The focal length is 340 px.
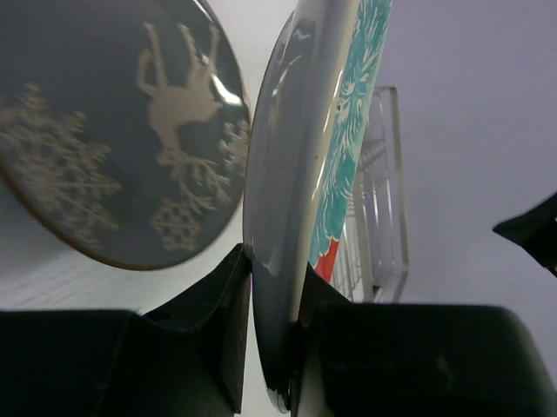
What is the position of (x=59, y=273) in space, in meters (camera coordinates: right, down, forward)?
(-0.146, 0.040, 0.223)

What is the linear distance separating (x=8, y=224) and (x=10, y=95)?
8.3cm

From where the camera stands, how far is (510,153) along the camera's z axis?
733 millimetres

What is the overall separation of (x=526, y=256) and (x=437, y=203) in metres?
0.228

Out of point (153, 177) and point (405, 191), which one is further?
point (405, 191)

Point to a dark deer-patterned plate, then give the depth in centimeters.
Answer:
(113, 122), 20.8 centimeters

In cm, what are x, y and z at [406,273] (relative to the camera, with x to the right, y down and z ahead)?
(34.2, 16.3, 92.1)

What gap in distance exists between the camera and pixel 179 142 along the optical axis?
259mm

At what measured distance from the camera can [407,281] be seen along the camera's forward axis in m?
0.926

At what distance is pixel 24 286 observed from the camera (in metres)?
0.205

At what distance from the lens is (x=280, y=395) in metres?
0.098

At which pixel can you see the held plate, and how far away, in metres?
[300, 173], 0.086 metres

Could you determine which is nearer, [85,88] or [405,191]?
[85,88]

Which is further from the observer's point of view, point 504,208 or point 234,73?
point 504,208

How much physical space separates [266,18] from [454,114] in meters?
0.512

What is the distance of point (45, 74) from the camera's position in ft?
0.559

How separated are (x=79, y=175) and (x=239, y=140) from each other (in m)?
0.154

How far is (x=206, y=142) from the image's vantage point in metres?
0.282

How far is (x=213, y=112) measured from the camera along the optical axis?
0.947 ft
